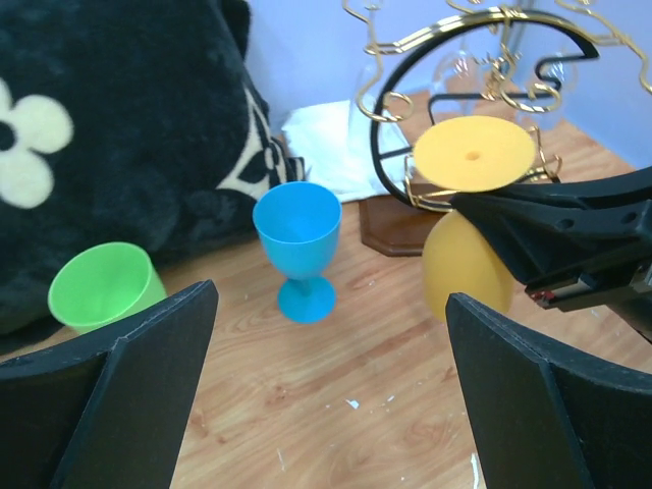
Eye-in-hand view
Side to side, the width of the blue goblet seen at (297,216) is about 7.2 centimetres.
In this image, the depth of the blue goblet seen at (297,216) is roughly 43.4 centimetres.
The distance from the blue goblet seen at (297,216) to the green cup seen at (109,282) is 19.9 centimetres.
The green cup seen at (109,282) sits 38.6 centimetres from the camera.
